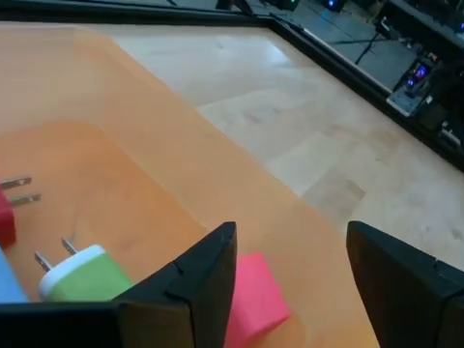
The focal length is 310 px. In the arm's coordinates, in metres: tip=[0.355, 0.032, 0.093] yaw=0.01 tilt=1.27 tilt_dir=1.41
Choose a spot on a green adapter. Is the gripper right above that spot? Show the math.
Green adapter: pixel (86, 275)
Where the gripper would land: (192, 341)
Error right in the picture ~ -0.060 m
Error up in the picture ~ 0.005 m
Picture right, in the arm's axes = (cos(yaw), sin(yaw)) = (cos(0.01), sin(0.01)) = (1.000, 0.010)
Picture up, in the arm's axes = (-sin(yaw), cos(yaw)) = (-0.010, 1.000)
Move = error right * picture right + error up * picture up = -0.060 * (1.000, 0.010) + 0.005 * (-0.010, 1.000) = (-0.060, 0.004) m
New position = tip + move = (0.355, 0.032) + (-0.060, 0.004) = (0.295, 0.036) m
Distance to move = sqrt((-0.060)**2 + 0.004**2) = 0.060 m
Lined up (within 0.02 m)? 0.060 >= 0.02, so no
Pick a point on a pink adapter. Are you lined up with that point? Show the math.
Pink adapter: pixel (254, 294)
Where the gripper would land: (192, 341)
Error right in the picture ~ 0.018 m
Error up in the picture ~ 0.013 m
Picture right, in the arm's axes = (cos(yaw), sin(yaw)) = (cos(0.01), sin(0.01)) = (1.000, 0.010)
Picture up, in the arm's axes = (-sin(yaw), cos(yaw)) = (-0.010, 1.000)
Move = error right * picture right + error up * picture up = 0.018 * (1.000, 0.010) + 0.013 * (-0.010, 1.000) = (0.018, 0.013) m
New position = tip + move = (0.355, 0.032) + (0.018, 0.013) = (0.373, 0.045) m
Distance to move = sqrt(0.018**2 + 0.013**2) = 0.022 m
Lined up (within 0.02 m)? 0.022 >= 0.02, so no
